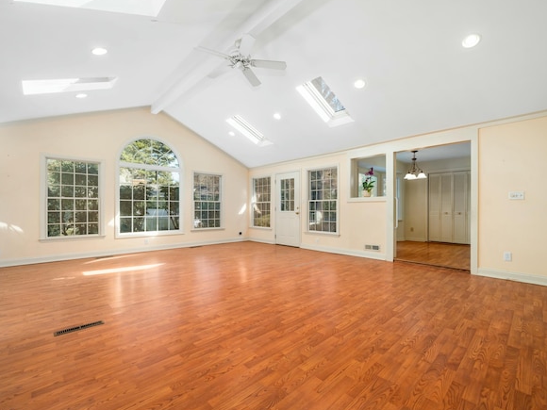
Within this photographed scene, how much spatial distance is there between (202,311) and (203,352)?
32.2 inches

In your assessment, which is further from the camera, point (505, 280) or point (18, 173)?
point (18, 173)

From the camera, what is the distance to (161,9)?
272 centimetres

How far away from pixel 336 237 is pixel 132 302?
14.7ft

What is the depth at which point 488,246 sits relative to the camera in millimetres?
4010

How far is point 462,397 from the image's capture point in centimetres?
143

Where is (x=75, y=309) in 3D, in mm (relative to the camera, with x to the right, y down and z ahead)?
(-2116, 1127, 2794)

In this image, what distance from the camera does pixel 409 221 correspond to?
8547mm

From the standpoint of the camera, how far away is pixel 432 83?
3728 mm

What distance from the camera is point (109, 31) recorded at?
2.89 meters

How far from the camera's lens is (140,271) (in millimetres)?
4401

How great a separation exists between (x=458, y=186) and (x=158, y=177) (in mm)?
8541

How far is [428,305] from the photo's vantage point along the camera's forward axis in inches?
110

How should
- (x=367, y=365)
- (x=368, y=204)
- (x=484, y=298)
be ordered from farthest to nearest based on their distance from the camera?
(x=368, y=204) > (x=484, y=298) > (x=367, y=365)

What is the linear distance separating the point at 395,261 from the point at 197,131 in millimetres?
5896

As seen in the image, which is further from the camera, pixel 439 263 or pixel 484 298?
pixel 439 263

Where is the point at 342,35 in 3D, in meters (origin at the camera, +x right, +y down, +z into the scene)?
(0.90, -2.19, 3.39)

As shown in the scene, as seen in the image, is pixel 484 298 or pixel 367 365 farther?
pixel 484 298

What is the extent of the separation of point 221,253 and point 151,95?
3772mm

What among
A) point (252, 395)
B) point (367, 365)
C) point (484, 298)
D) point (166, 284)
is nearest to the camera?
point (252, 395)

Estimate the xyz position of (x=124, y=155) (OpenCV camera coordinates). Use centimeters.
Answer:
(-349, -116, 618)

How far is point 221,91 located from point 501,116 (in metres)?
4.81

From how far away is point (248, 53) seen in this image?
10.9 feet
